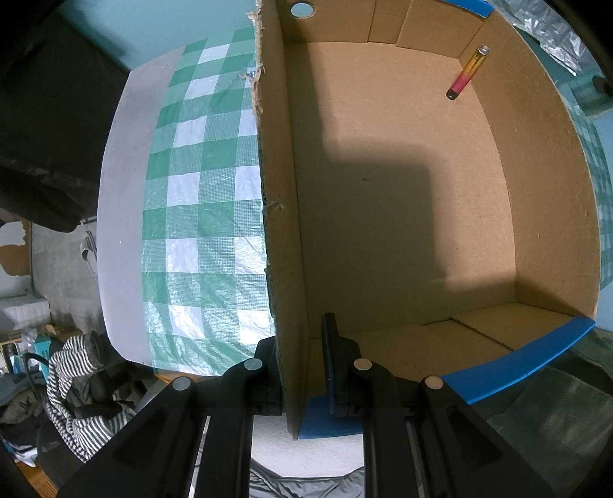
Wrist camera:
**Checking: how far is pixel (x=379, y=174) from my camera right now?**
Maybe 17.3 cm.

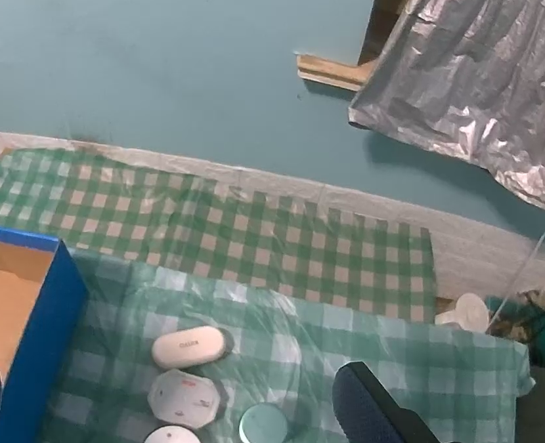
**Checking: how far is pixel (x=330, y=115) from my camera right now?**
Maybe 76.8 cm.

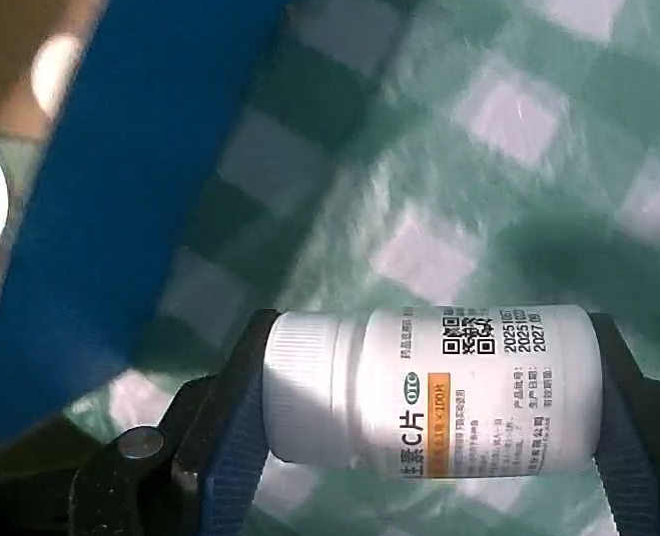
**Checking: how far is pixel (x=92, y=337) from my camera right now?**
Maybe 20.0 cm.

